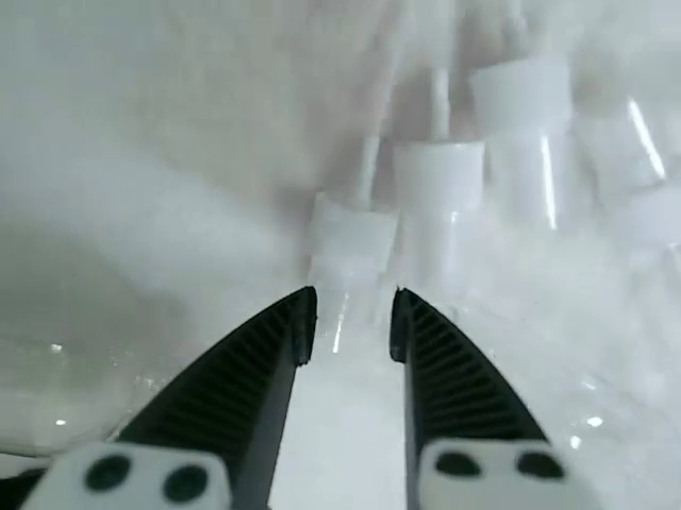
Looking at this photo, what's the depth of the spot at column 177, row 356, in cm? Around 16.8 cm.
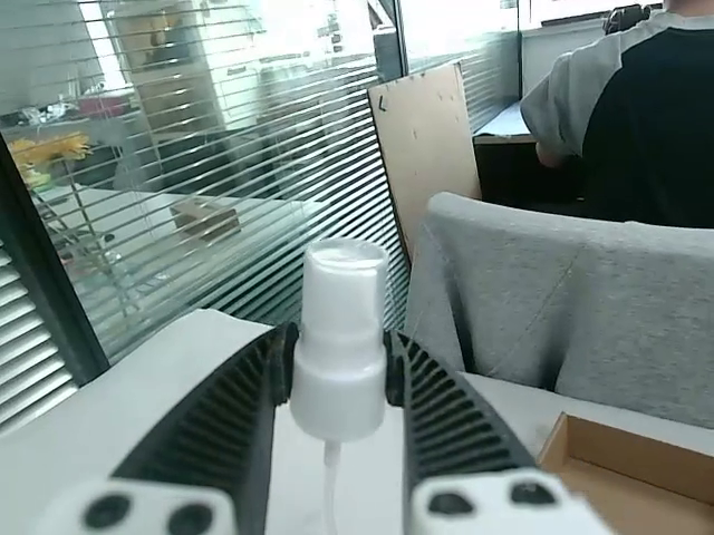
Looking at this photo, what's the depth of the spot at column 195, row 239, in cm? Around 88.5 cm.
